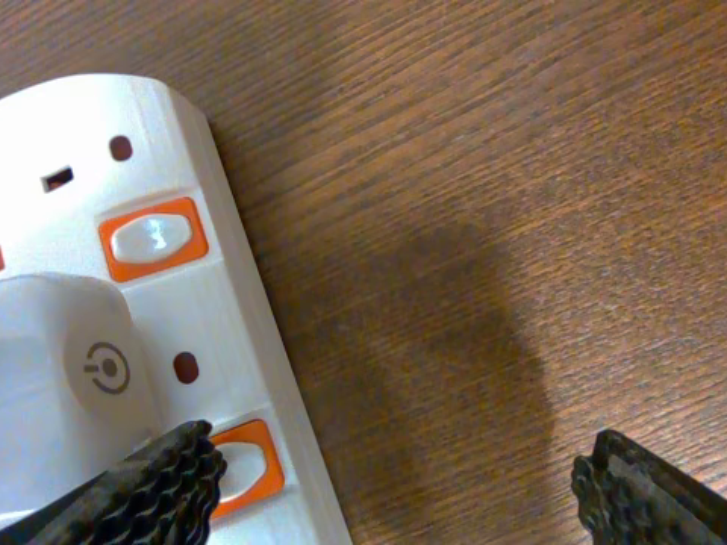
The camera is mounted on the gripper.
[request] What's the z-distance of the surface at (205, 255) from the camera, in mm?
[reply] The surface at (205, 255) is at a depth of 115 mm.
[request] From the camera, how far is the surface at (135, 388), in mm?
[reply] Measured from the camera, the surface at (135, 388) is 94 mm away.
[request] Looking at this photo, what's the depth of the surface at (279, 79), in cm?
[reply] In this image, the depth of the surface at (279, 79) is roughly 14.4 cm.
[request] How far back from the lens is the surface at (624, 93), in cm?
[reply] Looking through the camera, the surface at (624, 93) is about 11.9 cm away.
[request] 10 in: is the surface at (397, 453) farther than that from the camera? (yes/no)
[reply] no
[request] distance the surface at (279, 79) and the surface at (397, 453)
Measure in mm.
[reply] The segment joining the surface at (279, 79) and the surface at (397, 453) has a length of 108 mm.
